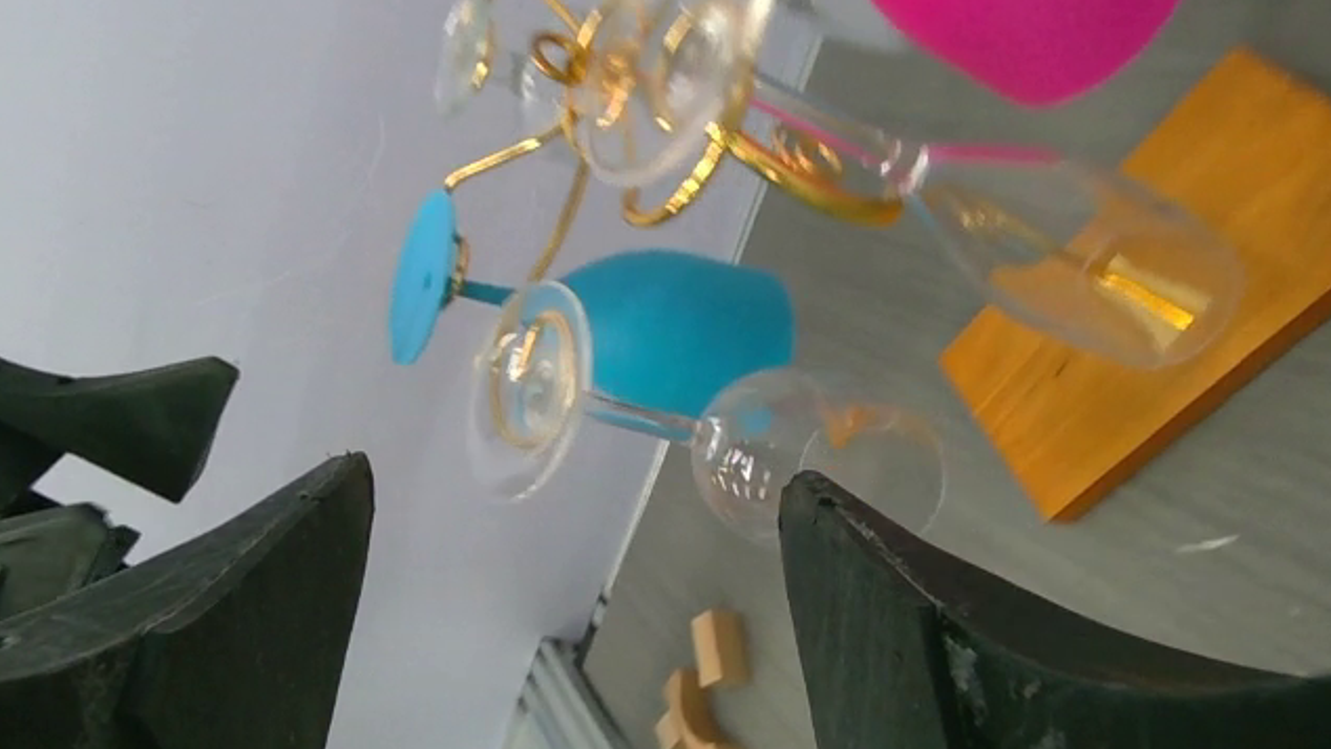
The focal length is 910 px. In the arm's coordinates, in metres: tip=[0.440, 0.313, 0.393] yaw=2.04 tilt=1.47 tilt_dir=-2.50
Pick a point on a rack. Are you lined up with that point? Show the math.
Rack: at (622, 51)
Where the gripper would land if lowered straight down: right of the image
Offset right in the image ≈ -0.023 m
Offset up in the image ≈ 0.133 m
Image right, in the arm's axes = (cos(yaw), sin(yaw)) = (cos(2.04), sin(2.04)) = (-0.452, 0.892)
Image up, in the arm's axes = (-sin(yaw), cos(yaw)) = (-0.892, -0.452)
Move = offset right * image right + offset up * image up = -0.023 * (-0.452, 0.892) + 0.133 * (-0.892, -0.452) = (-0.108, -0.081) m
Goal = tip + move = (0.440, 0.313) + (-0.108, -0.081) = (0.332, 0.232) m
Distance to move = sqrt((-0.108)^2 + (-0.081)^2) = 0.135 m
Lined up (within 0.02 m)? 0.135 >= 0.02, so no
